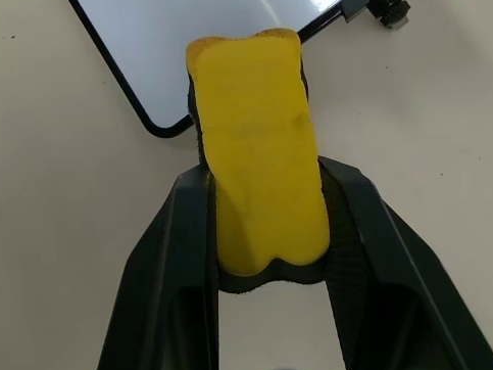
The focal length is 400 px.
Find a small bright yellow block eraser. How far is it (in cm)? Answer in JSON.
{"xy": [249, 92], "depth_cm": 9.4}
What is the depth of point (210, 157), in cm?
8.8
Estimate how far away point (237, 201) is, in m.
0.08
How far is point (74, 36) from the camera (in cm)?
19.8
